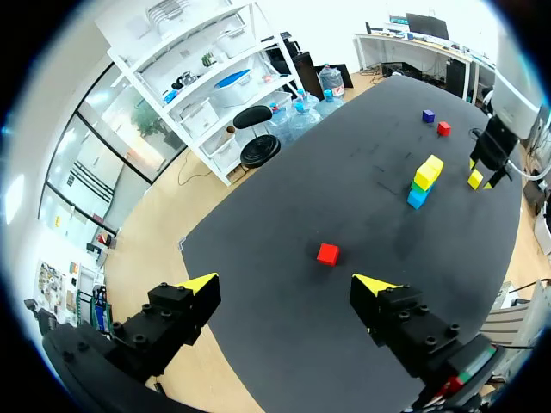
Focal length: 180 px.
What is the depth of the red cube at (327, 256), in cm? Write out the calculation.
Physical size ≈ 3.6 cm
Endpoints: (325, 264), (331, 244)
Apparent size = √((331 − 325)² + (264 − 244)²) = 21 px
Distance from the camera = focal length × physical size ÷ apparent size = 180 × 3.6 ÷ 21 = 30.9 cm
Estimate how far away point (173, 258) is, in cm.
156.4
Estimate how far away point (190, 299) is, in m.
0.07
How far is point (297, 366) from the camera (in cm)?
23.7
